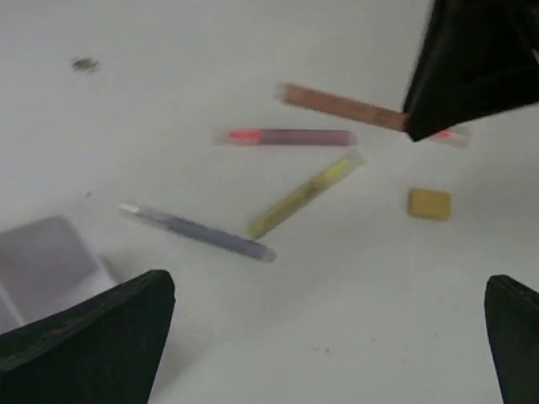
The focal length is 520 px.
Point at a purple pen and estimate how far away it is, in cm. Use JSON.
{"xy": [239, 136], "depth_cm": 43.1}
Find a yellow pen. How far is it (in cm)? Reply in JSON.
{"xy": [340, 169], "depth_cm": 43.6}
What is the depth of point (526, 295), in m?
0.121
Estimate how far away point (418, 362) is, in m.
0.386
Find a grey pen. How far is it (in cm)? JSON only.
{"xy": [186, 229], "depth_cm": 39.1}
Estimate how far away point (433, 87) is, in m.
0.267
